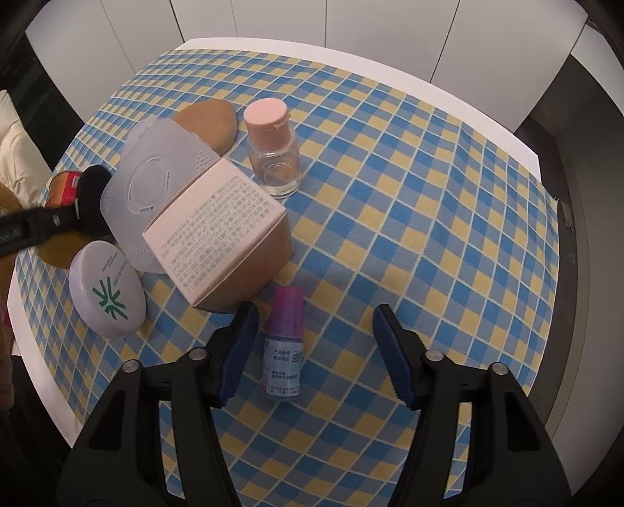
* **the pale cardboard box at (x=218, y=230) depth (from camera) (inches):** 3.3
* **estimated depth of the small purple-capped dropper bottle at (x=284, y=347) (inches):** 4.0
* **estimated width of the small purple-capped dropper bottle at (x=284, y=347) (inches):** 0.7
